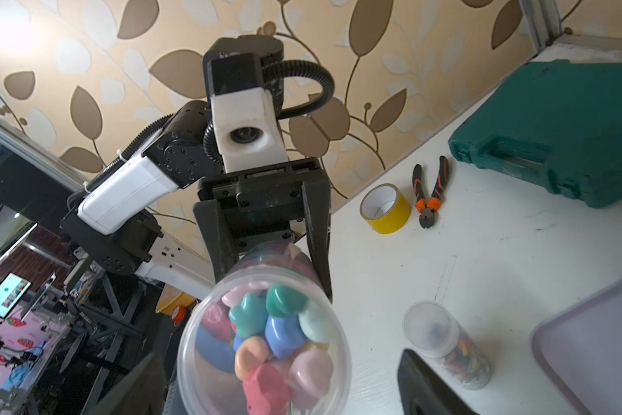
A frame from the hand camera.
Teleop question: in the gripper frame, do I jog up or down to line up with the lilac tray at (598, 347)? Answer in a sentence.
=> It's down.
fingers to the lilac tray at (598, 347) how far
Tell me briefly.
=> About 40 cm straight-line.
